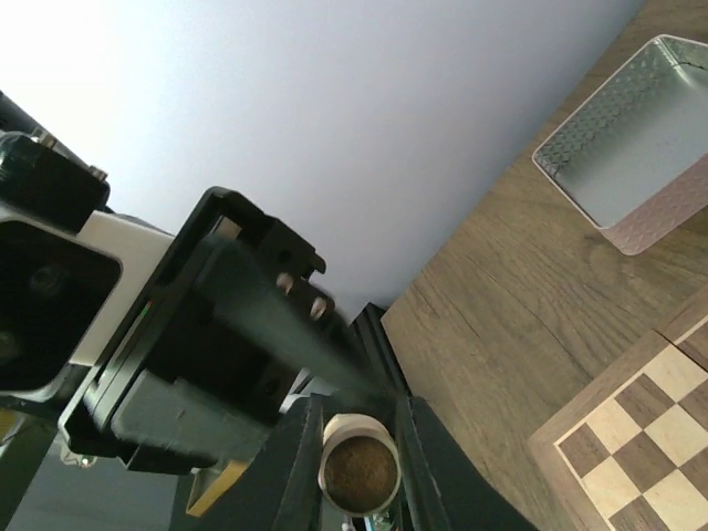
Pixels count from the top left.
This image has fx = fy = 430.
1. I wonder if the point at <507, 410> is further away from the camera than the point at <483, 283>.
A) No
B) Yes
A)
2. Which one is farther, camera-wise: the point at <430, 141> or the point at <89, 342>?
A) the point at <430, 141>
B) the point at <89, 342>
A)
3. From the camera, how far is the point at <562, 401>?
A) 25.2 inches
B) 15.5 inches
B)
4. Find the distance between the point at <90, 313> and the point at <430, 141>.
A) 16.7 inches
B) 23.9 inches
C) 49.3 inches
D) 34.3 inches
B)
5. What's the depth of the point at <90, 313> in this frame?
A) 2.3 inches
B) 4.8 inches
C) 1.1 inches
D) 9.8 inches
B)
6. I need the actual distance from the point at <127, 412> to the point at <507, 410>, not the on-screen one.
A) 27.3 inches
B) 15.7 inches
B)
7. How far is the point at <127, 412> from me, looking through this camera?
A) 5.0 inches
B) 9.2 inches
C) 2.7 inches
A)
